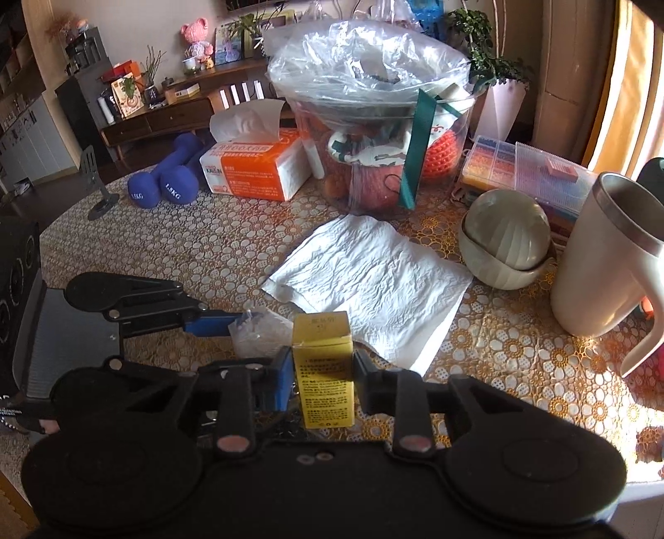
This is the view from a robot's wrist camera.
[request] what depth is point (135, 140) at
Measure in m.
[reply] Somewhere near 1.976 meters.
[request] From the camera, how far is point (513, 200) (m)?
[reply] The depth is 0.220 meters.
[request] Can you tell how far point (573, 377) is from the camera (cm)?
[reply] 19.5 centimeters, roughly.
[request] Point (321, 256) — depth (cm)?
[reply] Looks like 31.2 centimeters.
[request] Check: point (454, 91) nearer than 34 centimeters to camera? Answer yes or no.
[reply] yes
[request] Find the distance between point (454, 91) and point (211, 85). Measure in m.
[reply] roughly 1.798 meters
